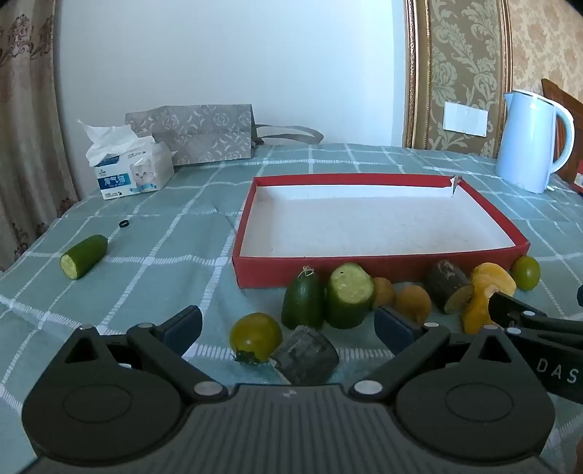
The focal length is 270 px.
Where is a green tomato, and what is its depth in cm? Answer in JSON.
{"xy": [256, 337], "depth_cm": 16.1}
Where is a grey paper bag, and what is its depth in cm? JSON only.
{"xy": [193, 133], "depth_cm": 51.8}
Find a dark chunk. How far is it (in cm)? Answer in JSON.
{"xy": [306, 360], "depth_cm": 14.1}
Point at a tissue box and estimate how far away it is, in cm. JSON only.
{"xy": [133, 168], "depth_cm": 41.1}
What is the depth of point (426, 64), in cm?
57.8
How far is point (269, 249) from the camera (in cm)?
28.3
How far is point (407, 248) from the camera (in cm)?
27.6
